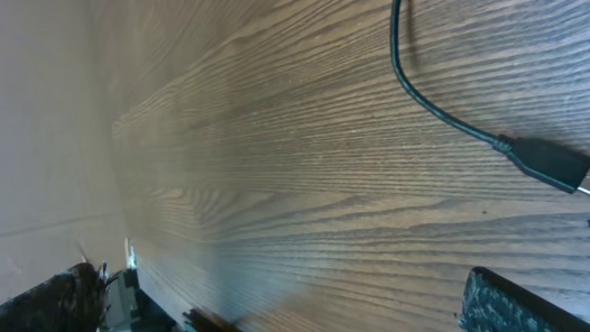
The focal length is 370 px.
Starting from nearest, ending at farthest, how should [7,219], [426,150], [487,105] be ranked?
1. [487,105]
2. [426,150]
3. [7,219]

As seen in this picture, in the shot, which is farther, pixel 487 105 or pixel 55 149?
pixel 55 149

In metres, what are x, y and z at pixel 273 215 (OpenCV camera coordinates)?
(-0.022, 0.049, 0.362)

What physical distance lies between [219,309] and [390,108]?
41.1cm

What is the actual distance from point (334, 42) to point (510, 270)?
178 millimetres

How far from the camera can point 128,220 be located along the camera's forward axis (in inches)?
36.02

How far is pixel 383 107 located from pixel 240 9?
19.4 centimetres

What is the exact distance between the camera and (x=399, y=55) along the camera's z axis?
0.217 m

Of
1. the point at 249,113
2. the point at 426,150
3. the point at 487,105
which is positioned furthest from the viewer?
the point at 249,113

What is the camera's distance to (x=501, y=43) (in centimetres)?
17.2

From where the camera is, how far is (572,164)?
15.3cm

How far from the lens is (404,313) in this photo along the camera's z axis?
25.0 cm

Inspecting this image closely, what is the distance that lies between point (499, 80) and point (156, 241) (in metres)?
0.696

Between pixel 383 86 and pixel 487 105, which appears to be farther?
pixel 383 86

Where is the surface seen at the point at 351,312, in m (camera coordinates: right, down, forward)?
(0.045, 0.116, 0.294)

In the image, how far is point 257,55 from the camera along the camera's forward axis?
0.337 m

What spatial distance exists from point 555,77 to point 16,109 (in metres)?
1.009

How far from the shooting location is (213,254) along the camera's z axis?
0.501 metres

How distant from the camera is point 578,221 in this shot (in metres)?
0.162

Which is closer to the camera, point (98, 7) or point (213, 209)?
point (213, 209)

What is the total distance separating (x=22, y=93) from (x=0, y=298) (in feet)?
1.519

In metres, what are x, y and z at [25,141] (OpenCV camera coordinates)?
(-0.628, -0.056, 0.827)

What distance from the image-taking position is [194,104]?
1.548ft
